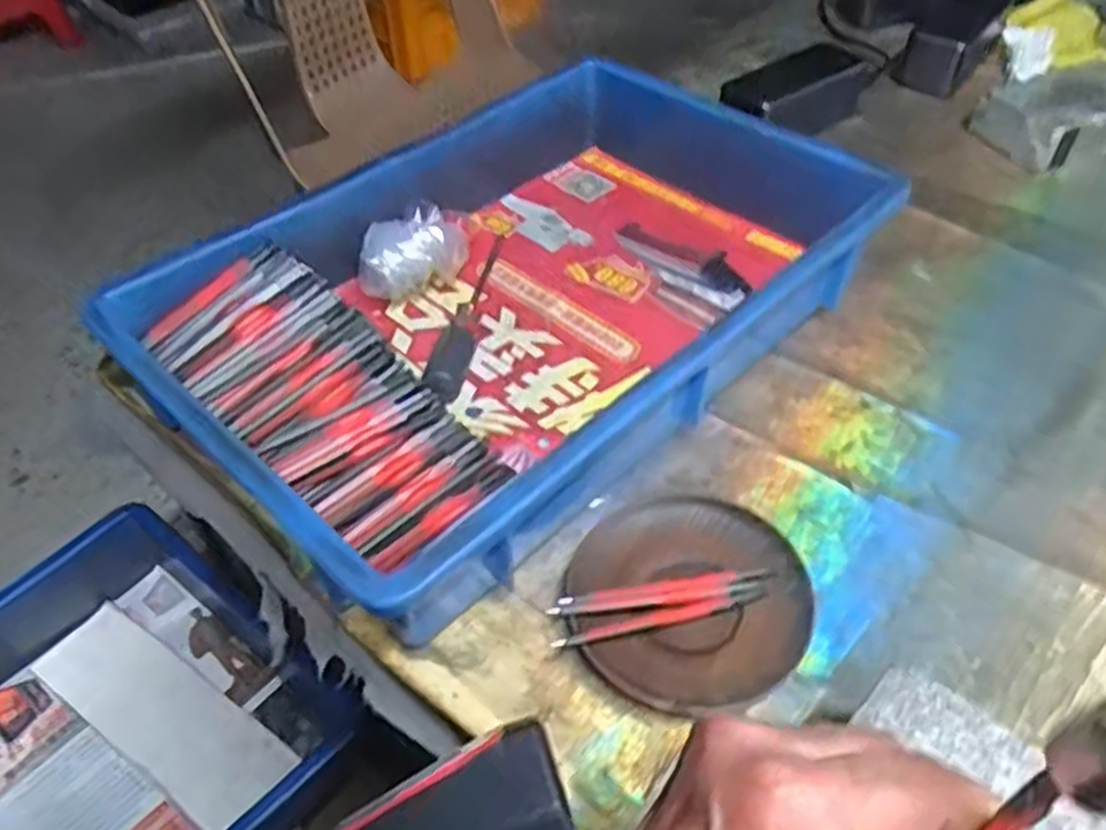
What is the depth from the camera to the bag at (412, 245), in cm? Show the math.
Edges: (360, 251), (468, 251)
True size across the line of sight ≈ 7.3 cm
Size in the image = 468 - 360 = 108 px
Focal length ≈ 830 px
Depth = focal length · true size / size in the image = 830 · 7.3 / 108 = 56.1 cm
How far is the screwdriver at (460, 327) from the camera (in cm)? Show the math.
Edges: (503, 233), (441, 401)
True size across the line of sight ≈ 11.7 cm
Size in the image = √((503 - 441)² + (401 - 233)²) = 179 px
Depth = focal length · true size / size in the image = 830 · 11.7 / 179 = 54.3 cm
